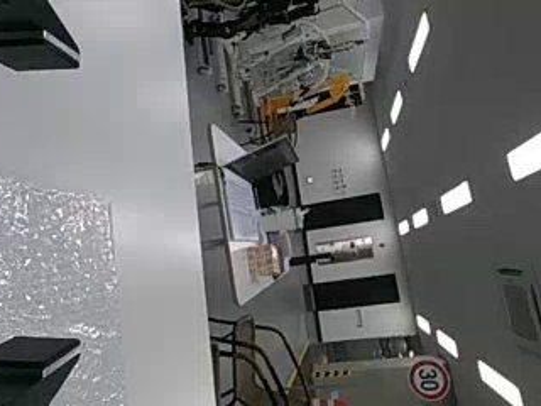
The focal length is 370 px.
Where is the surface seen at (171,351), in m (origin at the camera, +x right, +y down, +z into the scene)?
(-0.128, 0.192, 0.470)

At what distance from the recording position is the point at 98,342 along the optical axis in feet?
0.967

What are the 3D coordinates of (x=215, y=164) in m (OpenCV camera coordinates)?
(-0.175, -0.121, 1.160)

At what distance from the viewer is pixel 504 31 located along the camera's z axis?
3.200m

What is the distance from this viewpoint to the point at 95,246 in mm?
310

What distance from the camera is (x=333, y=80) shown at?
6320 mm

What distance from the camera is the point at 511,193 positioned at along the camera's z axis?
357.6 centimetres

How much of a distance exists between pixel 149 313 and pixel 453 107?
5.062 meters

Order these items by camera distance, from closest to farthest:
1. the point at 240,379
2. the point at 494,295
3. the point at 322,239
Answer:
the point at 240,379 < the point at 494,295 < the point at 322,239

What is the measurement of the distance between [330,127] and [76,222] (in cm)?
947.2

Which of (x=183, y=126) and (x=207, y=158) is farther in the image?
(x=207, y=158)

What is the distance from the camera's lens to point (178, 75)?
65.0 cm

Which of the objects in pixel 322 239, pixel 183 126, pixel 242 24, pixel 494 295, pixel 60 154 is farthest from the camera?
pixel 322 239

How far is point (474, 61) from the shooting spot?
3.880 metres

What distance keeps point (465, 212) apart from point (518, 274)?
135.9cm

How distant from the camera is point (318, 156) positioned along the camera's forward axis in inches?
375.30

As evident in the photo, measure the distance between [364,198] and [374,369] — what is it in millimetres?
4055

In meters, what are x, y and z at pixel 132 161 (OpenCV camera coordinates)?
(-0.171, -0.052, 0.449)

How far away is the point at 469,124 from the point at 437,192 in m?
1.891

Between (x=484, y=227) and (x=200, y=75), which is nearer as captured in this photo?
(x=200, y=75)

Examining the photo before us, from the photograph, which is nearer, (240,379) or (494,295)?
(240,379)

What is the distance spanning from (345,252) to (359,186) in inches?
68.91

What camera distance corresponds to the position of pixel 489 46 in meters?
3.511
